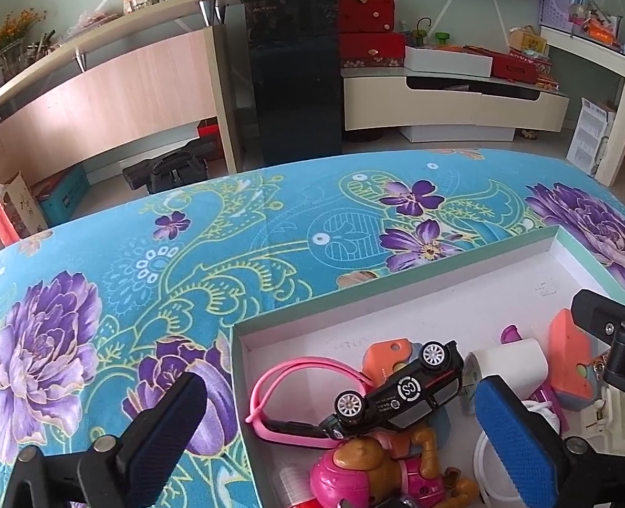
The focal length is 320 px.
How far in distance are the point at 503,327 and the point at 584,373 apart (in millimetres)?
72

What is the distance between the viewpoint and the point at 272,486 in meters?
0.131

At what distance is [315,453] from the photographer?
5.95 inches

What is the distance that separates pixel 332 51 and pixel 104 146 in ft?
3.462

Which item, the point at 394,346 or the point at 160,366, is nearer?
the point at 394,346

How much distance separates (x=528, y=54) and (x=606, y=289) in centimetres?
185.7

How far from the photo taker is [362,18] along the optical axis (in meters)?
1.100

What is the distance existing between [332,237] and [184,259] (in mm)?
135

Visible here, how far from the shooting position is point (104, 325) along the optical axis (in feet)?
0.760

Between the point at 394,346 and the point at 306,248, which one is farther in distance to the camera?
the point at 306,248

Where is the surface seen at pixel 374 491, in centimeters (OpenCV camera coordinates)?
(2.5, 10.2, 11.0)

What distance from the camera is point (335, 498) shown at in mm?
108

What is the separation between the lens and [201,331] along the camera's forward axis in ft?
0.740

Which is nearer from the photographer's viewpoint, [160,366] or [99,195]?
[160,366]

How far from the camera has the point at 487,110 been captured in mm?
1248

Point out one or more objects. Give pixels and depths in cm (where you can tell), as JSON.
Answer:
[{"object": "pink band", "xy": [279, 377]}, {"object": "shallow white box", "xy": [385, 302], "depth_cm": 22.0}, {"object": "black toy car", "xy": [397, 391], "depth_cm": 12.5}, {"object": "white cylinder", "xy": [511, 361], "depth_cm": 13.7}, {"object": "tablecloth", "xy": [69, 330], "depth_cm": 23.1}]

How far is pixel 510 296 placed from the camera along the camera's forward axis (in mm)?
217

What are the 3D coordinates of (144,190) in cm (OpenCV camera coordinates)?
(-73.0, -28.2, 124.6)
